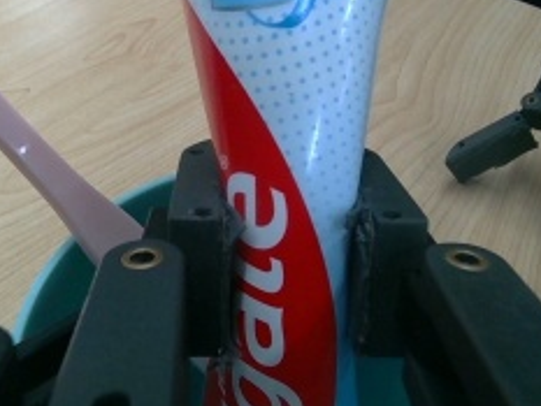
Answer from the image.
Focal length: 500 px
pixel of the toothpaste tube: (279, 145)
